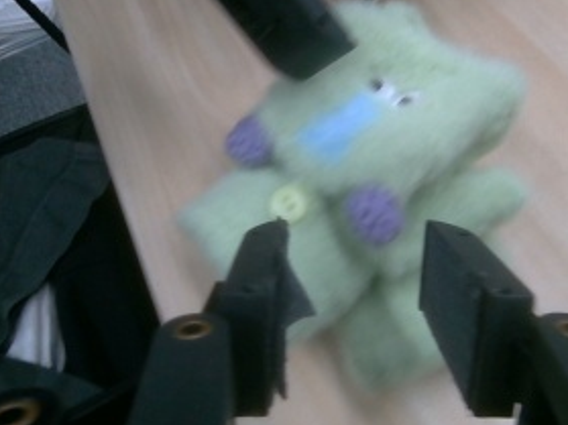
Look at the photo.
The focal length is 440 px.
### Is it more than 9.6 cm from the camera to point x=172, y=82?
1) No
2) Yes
2

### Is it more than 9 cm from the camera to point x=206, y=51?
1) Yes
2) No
1

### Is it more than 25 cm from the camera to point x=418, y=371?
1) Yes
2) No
2

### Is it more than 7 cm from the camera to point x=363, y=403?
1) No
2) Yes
2

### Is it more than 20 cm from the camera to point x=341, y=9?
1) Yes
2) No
2

